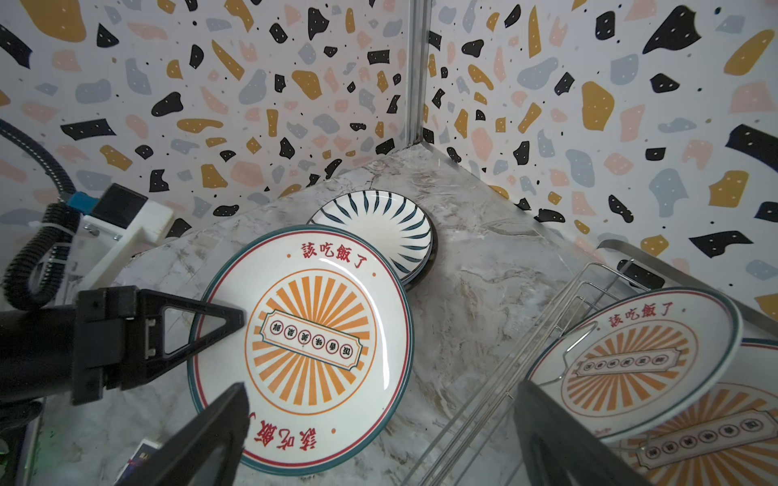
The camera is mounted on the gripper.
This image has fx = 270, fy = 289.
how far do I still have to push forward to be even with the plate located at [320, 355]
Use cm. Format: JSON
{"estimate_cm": 12}
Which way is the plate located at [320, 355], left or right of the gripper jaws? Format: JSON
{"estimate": "left"}
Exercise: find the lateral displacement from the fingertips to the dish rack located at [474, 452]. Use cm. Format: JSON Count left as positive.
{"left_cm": -10}
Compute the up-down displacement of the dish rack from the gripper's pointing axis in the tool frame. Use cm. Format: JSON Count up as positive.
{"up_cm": -22}
